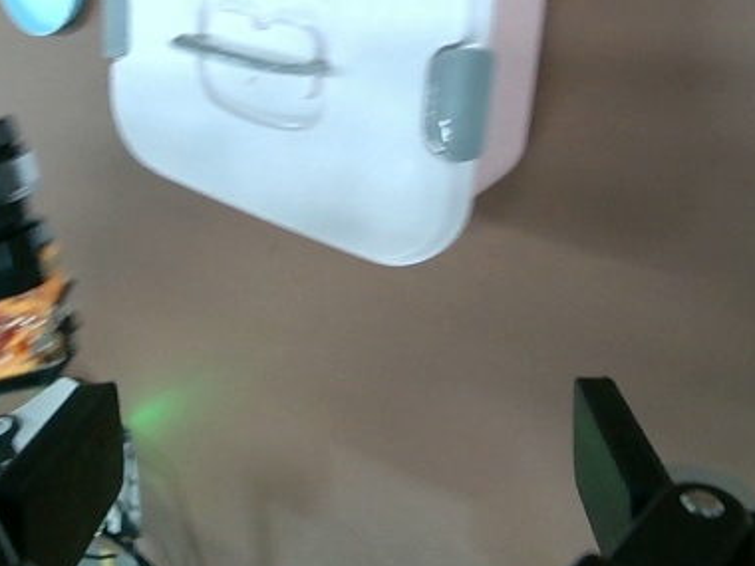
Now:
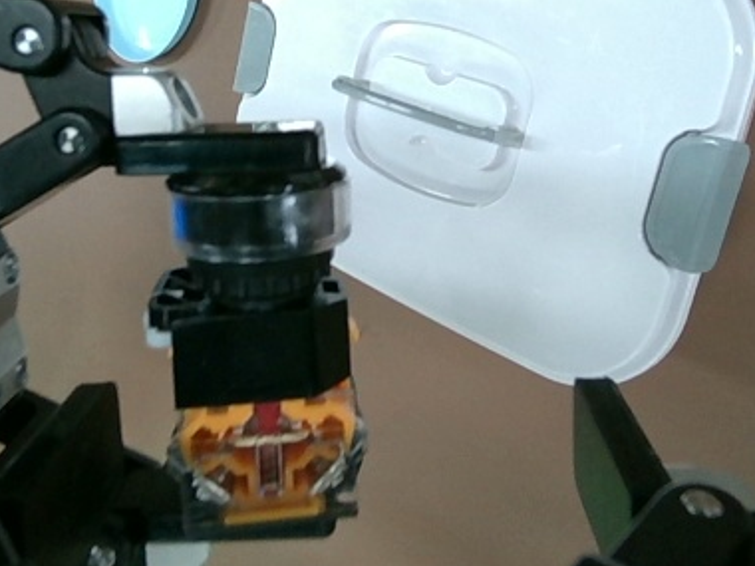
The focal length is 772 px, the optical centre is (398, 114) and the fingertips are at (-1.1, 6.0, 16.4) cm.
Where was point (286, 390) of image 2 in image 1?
out of view
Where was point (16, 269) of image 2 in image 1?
out of view
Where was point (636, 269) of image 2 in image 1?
[425, 165]
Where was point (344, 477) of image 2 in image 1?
[50, 344]
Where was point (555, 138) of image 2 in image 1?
[352, 64]
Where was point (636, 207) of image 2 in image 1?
[416, 114]
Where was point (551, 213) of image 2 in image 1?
[358, 128]
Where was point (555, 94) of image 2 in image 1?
[346, 28]
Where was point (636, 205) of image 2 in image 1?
[416, 113]
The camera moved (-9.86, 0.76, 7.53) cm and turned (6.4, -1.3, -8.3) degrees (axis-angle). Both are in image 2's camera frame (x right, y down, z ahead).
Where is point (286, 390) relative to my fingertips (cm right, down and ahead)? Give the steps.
Same point in image 1: out of view, so can't triangulate
Depth by eye ≈ 14.0 cm
Right of the camera = (x - centre x) * depth / focal length = (286 - 398) * 14.0 / 772 = -2.0 cm
Down from the camera = (y - centre y) * depth / focal length = (390 - 114) * 14.0 / 772 = 5.0 cm
From the fingertips = (right, down, depth) - fingertips = (-2.0, 5.0, 14.0) - (-1.1, 6.0, 16.4) = (-0.9, -1.0, -2.4) cm
Would closing now pinch that exact spot? maybe
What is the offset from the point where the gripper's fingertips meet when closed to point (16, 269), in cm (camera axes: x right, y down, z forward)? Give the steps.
Same point in image 1: out of view, so can't triangulate
Depth by eye ≈ 16.0 cm
Right of the camera = (x - centre x) * depth / focal length = (16 - 398) * 16.0 / 772 = -7.9 cm
Down from the camera = (y - centre y) * depth / focal length = (269 - 114) * 16.0 / 772 = 3.2 cm
From the fingertips = (right, down, depth) - fingertips = (-7.9, 3.2, 16.0) - (-1.1, 6.0, 16.4) = (-6.8, -2.8, -0.4) cm
Would closing now pinch that exact spot? no
